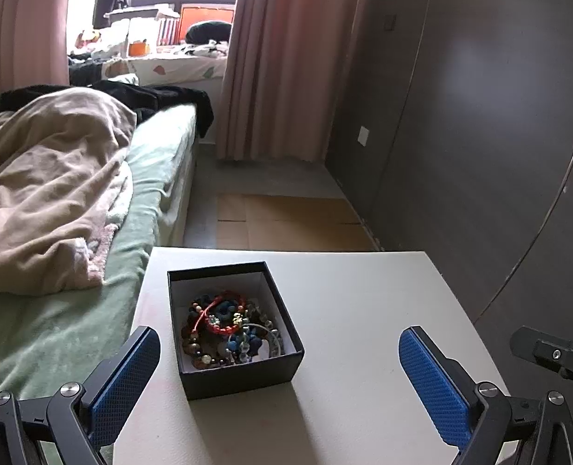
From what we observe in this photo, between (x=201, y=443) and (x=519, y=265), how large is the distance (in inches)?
29.61

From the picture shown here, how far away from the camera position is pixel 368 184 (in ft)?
4.327

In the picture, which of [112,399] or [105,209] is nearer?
[112,399]

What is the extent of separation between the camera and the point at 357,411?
9.05 inches

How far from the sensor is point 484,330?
0.619m

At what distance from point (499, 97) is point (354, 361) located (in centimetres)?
79.3

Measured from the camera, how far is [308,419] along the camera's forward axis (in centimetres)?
21.9

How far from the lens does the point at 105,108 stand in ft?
1.710

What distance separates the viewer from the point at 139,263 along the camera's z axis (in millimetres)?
365

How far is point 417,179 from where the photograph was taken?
967 mm

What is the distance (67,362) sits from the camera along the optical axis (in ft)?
0.678

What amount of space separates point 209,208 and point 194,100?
0.505 meters

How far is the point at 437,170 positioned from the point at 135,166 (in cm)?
90.2

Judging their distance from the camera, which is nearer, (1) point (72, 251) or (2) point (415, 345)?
(2) point (415, 345)

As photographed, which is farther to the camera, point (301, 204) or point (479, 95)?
point (301, 204)

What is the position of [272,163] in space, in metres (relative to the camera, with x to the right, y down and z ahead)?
(-0.090, -0.439, 1.778)

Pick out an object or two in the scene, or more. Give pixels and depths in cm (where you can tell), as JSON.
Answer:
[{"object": "dark panelled wall", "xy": [485, 131], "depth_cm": 64.1}, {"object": "beige blanket", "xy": [16, 201]}, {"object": "bed", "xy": [44, 294], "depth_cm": 25.8}, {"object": "small black box", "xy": [242, 372], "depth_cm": 20.6}, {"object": "white table", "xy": [369, 308], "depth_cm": 34.6}]

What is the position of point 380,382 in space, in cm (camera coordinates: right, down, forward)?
(10.0, 15.6, 25.9)
